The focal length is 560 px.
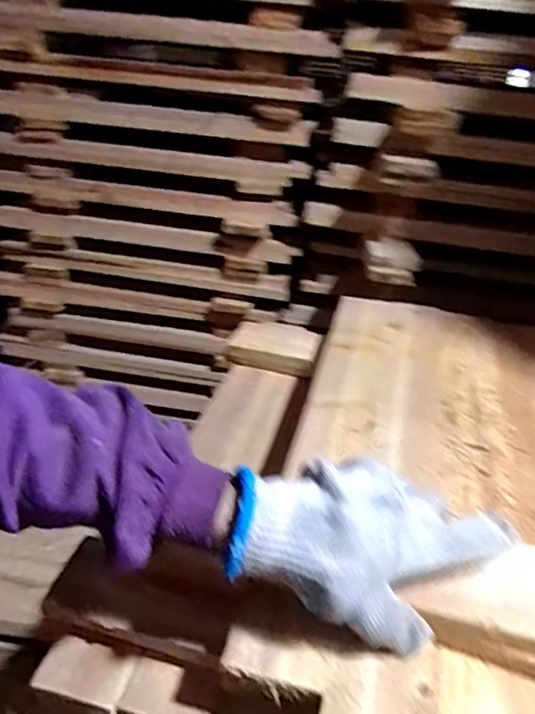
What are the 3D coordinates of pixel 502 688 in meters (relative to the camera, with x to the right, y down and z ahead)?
(0.132, 0.186, 0.316)

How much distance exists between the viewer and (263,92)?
0.793 meters

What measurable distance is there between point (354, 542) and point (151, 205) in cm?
70.5

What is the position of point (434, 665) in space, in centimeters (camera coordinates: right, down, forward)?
(9.7, 17.8, 32.7)

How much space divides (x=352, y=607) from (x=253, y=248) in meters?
0.648

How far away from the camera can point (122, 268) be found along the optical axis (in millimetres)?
921

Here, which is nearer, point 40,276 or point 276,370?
point 276,370

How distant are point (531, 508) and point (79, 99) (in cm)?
77.8

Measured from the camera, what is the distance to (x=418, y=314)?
686 millimetres

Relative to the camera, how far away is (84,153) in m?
0.843

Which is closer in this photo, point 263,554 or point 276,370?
point 263,554

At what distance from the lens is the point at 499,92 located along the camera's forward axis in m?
0.795

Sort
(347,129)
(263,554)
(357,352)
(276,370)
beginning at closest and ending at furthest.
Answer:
(263,554)
(357,352)
(276,370)
(347,129)

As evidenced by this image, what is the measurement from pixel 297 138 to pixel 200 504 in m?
0.638

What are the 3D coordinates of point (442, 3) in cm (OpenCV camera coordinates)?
(21.3, -43.1, 67.4)

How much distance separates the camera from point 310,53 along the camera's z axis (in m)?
0.759

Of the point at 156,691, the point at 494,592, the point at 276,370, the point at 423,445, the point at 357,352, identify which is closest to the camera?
the point at 494,592

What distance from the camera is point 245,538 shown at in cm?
29.1

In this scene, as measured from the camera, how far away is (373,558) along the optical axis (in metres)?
0.299

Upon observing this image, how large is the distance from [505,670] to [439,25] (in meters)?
0.705

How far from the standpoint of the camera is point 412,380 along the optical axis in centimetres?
56.3

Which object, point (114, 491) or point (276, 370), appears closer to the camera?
point (114, 491)

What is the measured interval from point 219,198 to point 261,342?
0.285 m
